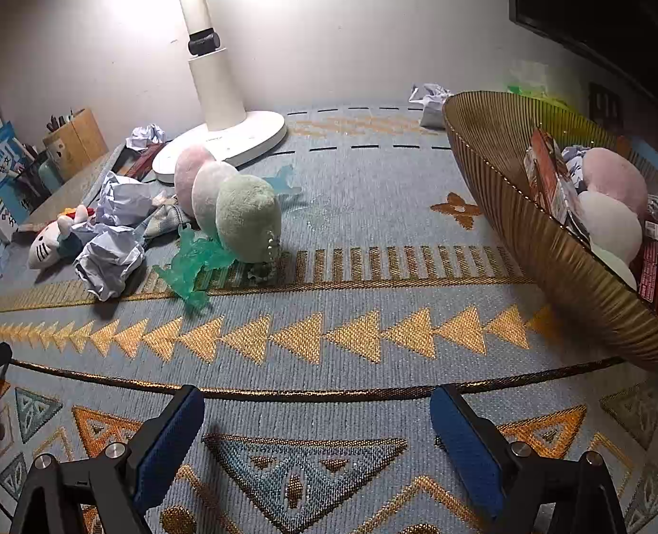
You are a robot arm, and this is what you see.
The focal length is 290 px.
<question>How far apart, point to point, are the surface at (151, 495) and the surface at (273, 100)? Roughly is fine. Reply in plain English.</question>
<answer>A string stretched from the surface at (151, 495) to the surface at (273, 100) would measure 423 mm.</answer>
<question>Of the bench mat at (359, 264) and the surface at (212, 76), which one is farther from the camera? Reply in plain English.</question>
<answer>Checking the surface at (212, 76) against the bench mat at (359, 264), the farther from the camera turns out to be the surface at (212, 76).</answer>
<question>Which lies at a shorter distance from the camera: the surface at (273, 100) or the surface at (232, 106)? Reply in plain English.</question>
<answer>Comparing the surface at (273, 100) with the surface at (232, 106), the nearer to the camera is the surface at (232, 106).</answer>
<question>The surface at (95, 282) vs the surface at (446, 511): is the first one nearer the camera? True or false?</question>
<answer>false</answer>
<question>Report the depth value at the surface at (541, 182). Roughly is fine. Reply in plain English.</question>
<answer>Looking through the camera, the surface at (541, 182) is about 151 mm away.</answer>
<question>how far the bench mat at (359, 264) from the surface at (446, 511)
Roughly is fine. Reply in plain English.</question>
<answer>The Euclidean distance from the bench mat at (359, 264) to the surface at (446, 511) measures 132 mm.</answer>
